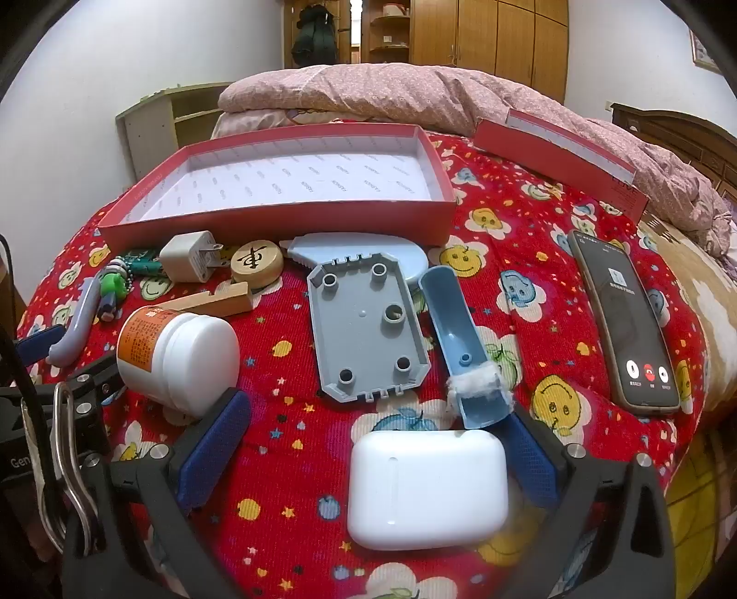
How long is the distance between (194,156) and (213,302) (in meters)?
0.262

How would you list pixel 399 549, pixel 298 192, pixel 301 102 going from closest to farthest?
pixel 399 549 → pixel 298 192 → pixel 301 102

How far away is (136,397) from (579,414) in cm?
20.5

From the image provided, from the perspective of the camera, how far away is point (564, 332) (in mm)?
124

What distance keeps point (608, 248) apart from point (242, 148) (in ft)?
1.272

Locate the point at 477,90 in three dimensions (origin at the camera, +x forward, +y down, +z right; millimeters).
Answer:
(541, -579, 286)

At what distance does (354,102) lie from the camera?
0.581 metres

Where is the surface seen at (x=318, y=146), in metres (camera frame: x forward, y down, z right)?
(0.264, -0.174, -0.054)

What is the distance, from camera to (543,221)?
0.648 ft

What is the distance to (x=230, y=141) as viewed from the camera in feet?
0.837

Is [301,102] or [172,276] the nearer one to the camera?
[172,276]

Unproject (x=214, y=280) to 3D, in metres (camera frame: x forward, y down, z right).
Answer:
(0.148, -0.017, -0.090)

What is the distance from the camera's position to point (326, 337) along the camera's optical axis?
0.117 meters

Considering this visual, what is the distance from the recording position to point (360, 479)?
0.248 ft

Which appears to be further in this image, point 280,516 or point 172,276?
point 172,276

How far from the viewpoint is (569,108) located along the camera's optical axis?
5.600 ft

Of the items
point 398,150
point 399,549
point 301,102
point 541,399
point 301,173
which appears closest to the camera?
point 399,549

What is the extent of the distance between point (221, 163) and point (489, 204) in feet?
0.954

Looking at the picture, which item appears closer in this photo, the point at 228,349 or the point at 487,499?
the point at 487,499

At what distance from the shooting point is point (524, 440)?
0.076m

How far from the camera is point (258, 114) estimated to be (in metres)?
0.626

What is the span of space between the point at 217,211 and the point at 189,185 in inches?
6.28

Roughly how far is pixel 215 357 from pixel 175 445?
36 millimetres
